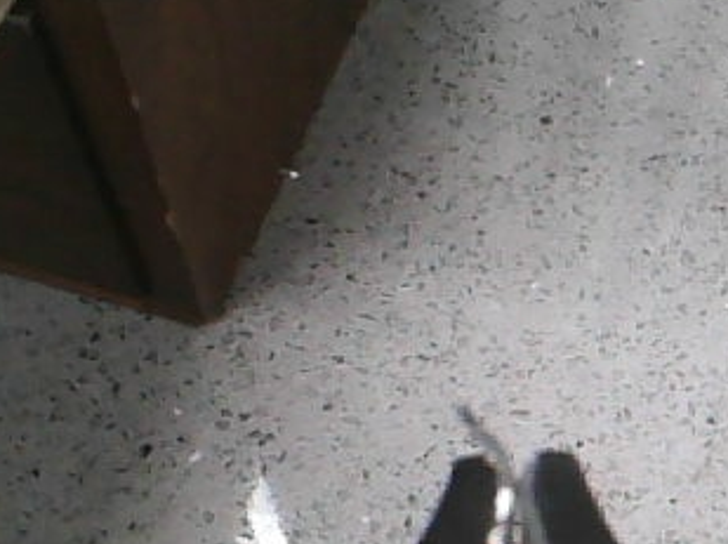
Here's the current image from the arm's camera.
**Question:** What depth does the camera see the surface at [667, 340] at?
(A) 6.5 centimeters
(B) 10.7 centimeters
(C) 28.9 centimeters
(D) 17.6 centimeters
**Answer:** (C)

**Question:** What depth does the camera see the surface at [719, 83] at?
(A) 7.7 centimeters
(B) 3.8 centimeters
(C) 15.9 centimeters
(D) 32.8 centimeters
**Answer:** (D)

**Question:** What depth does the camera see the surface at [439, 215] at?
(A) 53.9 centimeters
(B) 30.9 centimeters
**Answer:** (B)

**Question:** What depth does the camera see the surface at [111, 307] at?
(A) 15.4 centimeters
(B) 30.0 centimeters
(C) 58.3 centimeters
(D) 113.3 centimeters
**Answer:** (B)

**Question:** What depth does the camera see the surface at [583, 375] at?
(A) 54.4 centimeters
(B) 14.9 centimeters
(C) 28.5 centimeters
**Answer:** (C)

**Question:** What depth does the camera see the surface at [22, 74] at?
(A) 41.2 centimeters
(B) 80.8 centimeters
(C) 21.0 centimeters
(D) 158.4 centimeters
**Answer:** (C)

